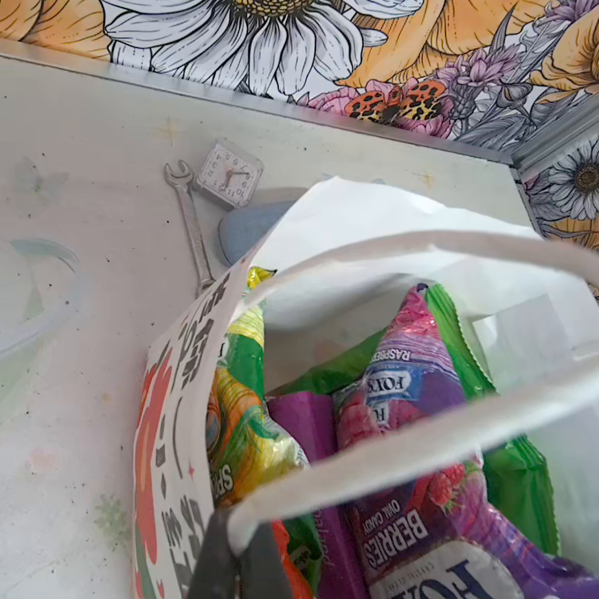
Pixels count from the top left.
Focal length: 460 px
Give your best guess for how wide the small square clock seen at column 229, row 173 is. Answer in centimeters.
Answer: 5.8 centimeters
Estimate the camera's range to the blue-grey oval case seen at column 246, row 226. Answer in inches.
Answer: 17.6 inches
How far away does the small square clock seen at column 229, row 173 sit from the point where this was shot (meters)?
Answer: 0.475 meters
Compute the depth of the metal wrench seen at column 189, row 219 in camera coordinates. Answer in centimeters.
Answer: 45.9 centimeters
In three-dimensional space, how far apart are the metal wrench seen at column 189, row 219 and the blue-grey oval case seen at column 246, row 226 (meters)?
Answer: 0.058 meters
